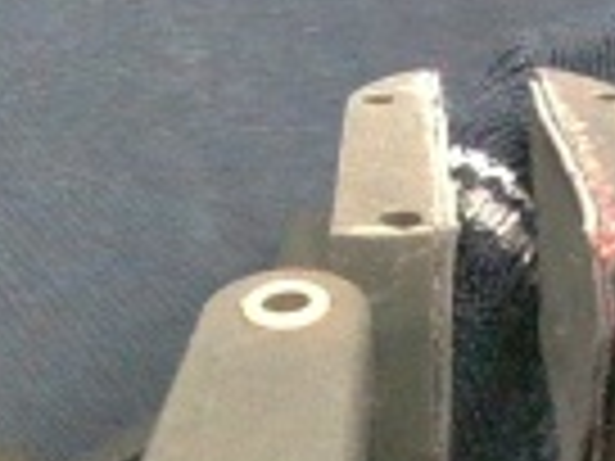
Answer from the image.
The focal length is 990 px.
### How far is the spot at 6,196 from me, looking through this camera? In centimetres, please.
15.9 centimetres.

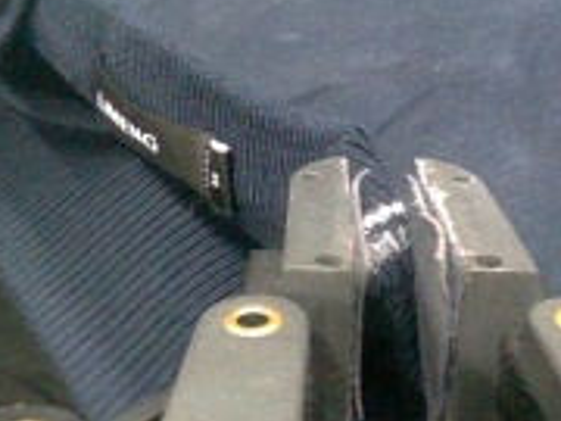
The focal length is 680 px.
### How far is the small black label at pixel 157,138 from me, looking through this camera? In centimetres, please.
17.5 centimetres.

